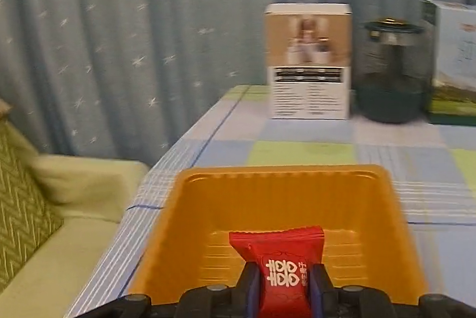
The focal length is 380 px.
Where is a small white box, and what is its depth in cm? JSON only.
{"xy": [309, 38], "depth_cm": 55.3}
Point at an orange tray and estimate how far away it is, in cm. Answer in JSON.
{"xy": [353, 201], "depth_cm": 37.7}
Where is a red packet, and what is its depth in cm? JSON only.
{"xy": [284, 256], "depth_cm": 15.2}
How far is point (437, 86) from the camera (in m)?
0.562
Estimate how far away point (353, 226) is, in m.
0.384
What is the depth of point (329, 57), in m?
0.565
